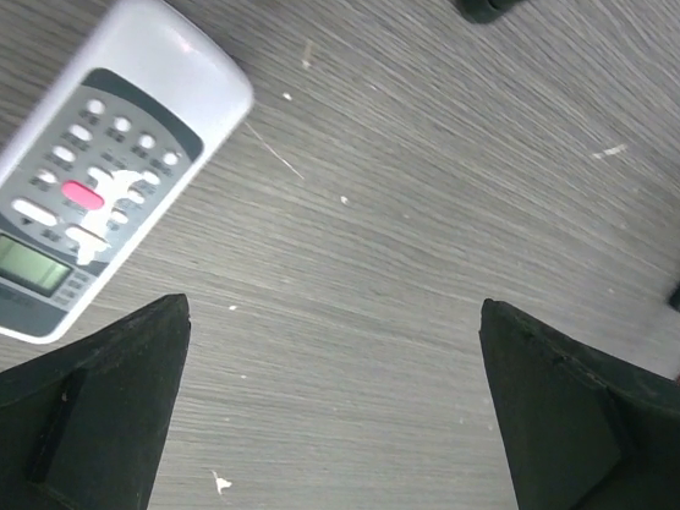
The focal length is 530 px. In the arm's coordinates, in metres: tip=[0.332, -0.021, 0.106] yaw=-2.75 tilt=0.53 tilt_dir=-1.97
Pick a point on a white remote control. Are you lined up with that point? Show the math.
White remote control: at (87, 168)
Spot straight below the gripper: (250, 188)
Gap right in the image: about -0.059 m
Gap up in the image: about 0.023 m
Image right, in the arm's axes = (cos(yaw), sin(yaw)) = (cos(-2.75), sin(-2.75)) = (-0.924, -0.382)
Image up, in the arm's axes = (-sin(yaw), cos(yaw)) = (0.382, -0.924)
Move = gap right * image right + gap up * image up = -0.059 * (-0.924, -0.382) + 0.023 * (0.382, -0.924) = (0.063, 0.001) m
Target = tip + move = (0.332, -0.021) + (0.063, 0.001) = (0.395, -0.020) m
Length of the move = sqrt(0.063^2 + 0.001^2) = 0.063 m
Lined up (within 0.02 m)? 0.063 >= 0.02, so no
